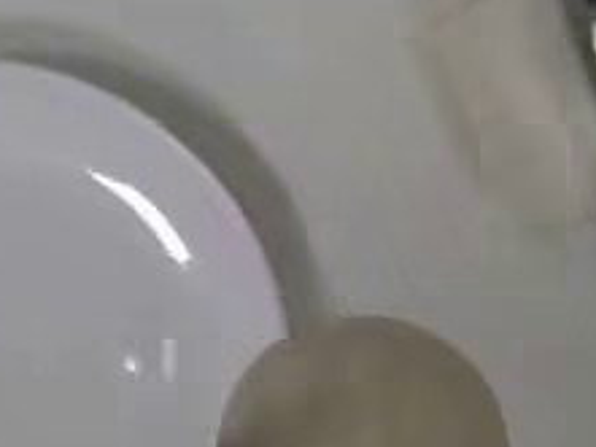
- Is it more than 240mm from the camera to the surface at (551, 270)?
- Yep.
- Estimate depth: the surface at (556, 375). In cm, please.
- Estimated at 51.3cm.
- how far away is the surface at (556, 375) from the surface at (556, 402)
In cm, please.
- roughly 1.7cm
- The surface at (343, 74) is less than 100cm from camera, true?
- Yep.
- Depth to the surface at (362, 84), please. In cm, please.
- The surface at (362, 84) sits about 47.6cm away.
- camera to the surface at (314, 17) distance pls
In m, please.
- 0.468m.
